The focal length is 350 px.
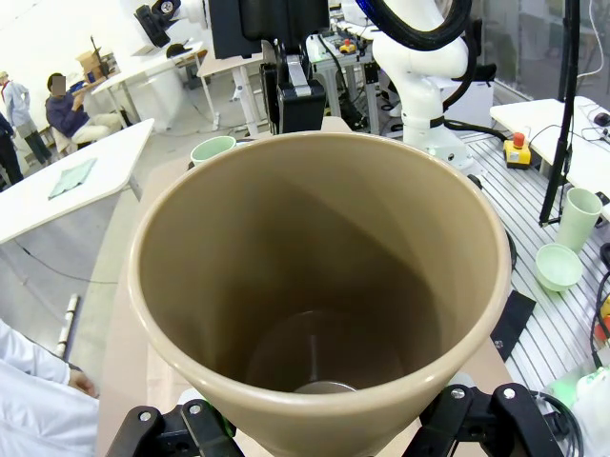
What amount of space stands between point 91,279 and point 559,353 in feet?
8.086

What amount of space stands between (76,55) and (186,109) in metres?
1.835

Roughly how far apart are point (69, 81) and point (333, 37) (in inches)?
151.04

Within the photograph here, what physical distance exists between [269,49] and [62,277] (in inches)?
103.28

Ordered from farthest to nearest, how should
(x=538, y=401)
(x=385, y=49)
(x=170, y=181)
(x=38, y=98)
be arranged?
(x=38, y=98) → (x=170, y=181) → (x=385, y=49) → (x=538, y=401)

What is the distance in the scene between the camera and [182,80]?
478.2 cm

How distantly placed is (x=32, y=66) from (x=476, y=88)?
544.6 cm

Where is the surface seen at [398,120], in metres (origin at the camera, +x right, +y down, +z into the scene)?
(0.814, -0.980, 2.817)

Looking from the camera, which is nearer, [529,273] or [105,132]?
[529,273]

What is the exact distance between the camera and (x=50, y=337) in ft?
5.632

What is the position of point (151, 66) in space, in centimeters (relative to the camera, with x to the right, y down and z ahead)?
(-151.6, -165.1, 290.3)

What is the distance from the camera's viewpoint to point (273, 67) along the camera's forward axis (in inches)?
9.37

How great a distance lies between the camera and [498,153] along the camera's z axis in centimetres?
95.6

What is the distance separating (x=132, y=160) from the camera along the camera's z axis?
3.700ft

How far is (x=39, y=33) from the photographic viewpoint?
3117mm

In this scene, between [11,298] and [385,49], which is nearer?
[385,49]

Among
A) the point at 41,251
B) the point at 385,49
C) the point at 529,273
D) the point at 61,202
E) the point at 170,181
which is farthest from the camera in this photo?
the point at 41,251

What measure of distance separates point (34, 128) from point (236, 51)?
222.44 inches

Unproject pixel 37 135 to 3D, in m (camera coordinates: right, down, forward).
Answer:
(-3.931, -1.440, 3.858)

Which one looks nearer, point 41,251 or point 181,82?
point 41,251

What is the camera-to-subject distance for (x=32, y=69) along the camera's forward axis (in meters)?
3.434

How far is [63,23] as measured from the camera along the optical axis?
314.2 cm

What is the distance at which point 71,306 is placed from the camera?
72.50 inches
